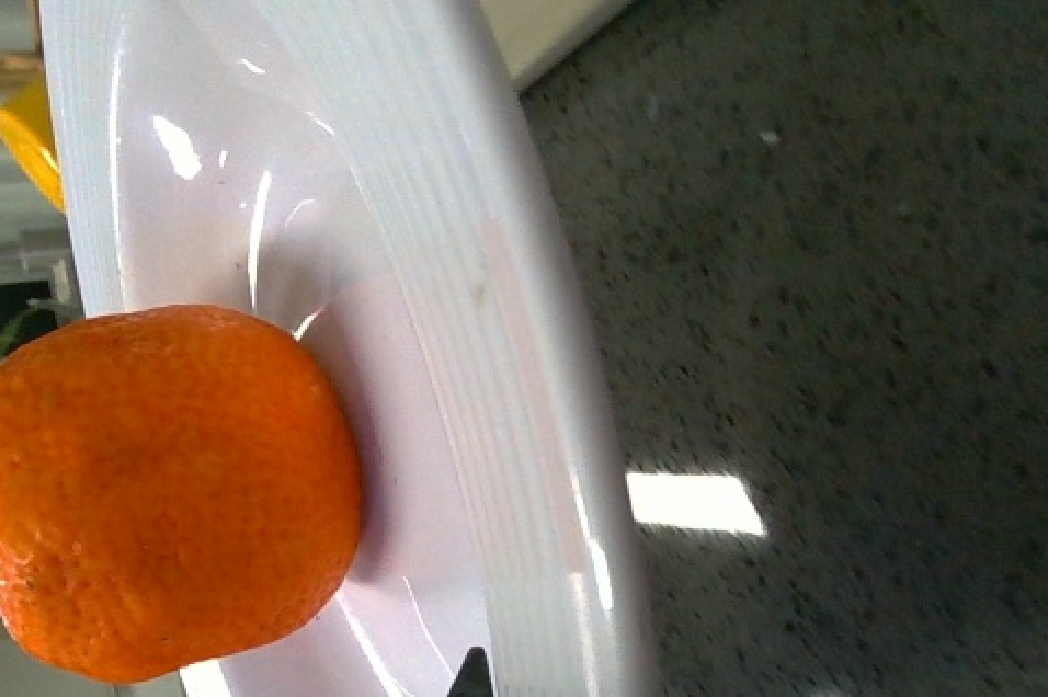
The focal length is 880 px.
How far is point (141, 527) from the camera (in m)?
0.136
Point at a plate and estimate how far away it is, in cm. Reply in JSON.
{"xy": [292, 139], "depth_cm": 14.8}
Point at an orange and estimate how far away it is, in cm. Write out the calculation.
Position in the image: (156, 461)
Edge pixels: (110, 317), (212, 657)
Size in the image = sqrt((212 - 110)**2 + (657 - 317)**2) = 355 px
True size ~ 6.1 cm
Depth = focal length * true size / size in the image = 880 * 6.1 / 355 = 15.1 cm
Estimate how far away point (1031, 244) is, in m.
0.126
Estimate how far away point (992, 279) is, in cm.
13.2
